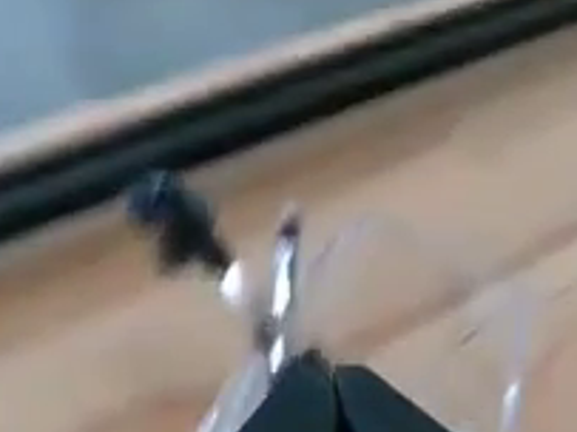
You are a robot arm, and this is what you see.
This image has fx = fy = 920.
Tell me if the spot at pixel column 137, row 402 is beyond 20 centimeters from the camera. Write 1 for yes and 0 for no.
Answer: 1
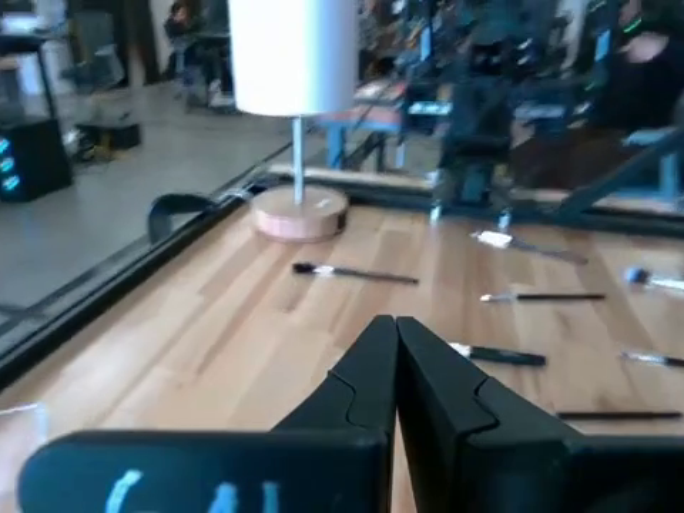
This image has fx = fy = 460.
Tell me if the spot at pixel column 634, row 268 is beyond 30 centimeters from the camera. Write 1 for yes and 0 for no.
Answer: 1
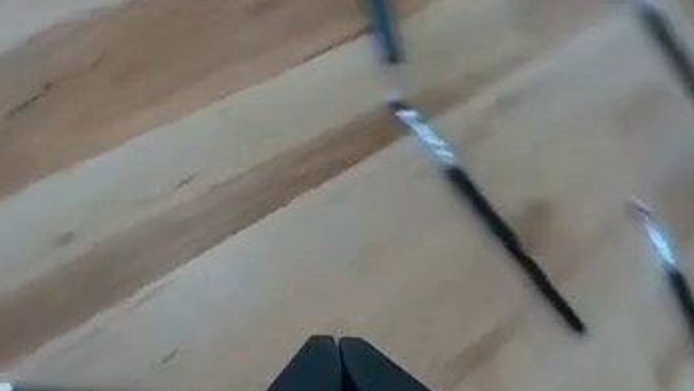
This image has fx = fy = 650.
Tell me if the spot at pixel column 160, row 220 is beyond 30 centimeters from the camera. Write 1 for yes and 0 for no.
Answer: 0
